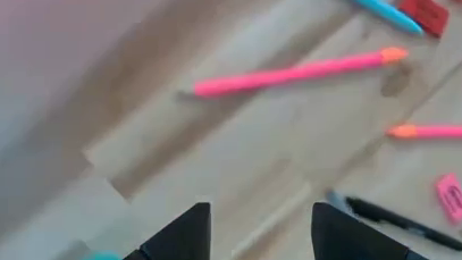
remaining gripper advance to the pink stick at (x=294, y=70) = 18 cm
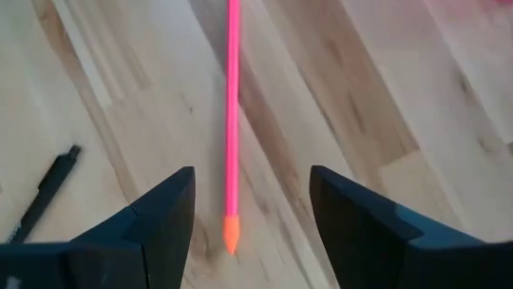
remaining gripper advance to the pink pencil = 9 cm
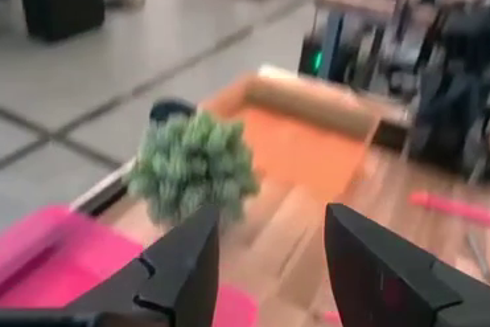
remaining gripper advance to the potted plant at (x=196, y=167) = 31 cm
